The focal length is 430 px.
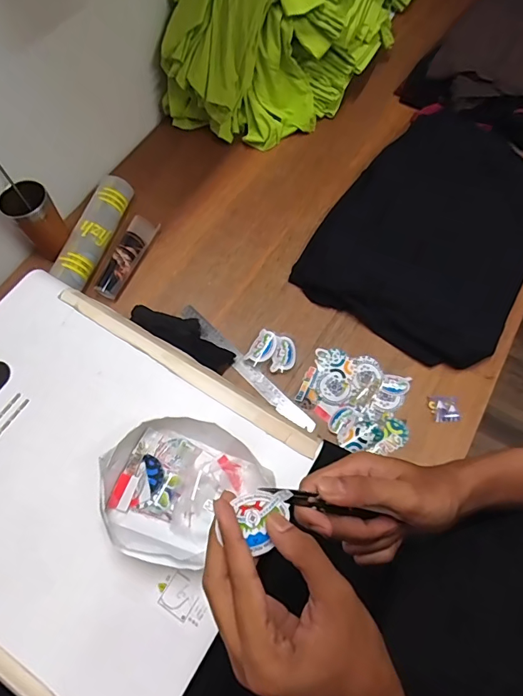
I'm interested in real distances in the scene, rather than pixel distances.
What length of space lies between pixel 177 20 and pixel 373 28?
0.442m

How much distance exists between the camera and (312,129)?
0.983m

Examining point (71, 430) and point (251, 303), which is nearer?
point (71, 430)

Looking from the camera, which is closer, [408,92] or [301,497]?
[301,497]

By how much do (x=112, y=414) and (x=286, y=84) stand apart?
0.797m

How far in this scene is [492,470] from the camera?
1.149 feet

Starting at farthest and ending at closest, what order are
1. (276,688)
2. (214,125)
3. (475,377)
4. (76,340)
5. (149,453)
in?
(214,125) > (475,377) > (76,340) > (149,453) > (276,688)

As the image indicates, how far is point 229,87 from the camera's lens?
2.832 ft

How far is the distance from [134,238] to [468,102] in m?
0.784

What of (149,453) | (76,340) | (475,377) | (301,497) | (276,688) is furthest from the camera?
(475,377)

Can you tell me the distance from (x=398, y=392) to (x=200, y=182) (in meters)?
0.608

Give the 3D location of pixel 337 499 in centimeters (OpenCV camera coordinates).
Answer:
(5.3, 10.5, 29.8)

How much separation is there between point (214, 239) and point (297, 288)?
0.652 ft

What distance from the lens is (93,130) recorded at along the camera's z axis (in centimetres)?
94.9

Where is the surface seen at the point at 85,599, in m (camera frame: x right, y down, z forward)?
(-0.196, 0.280, 0.479)

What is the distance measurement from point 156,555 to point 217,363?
0.366 m

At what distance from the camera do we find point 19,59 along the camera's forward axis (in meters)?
0.795

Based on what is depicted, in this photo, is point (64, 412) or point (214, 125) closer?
point (64, 412)

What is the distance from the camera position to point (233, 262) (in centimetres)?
85.1

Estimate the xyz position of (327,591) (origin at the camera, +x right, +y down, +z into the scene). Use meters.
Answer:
(0.040, 0.148, 0.261)

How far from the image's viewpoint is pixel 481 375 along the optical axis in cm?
75.7

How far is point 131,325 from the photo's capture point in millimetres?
624

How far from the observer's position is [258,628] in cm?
23.9
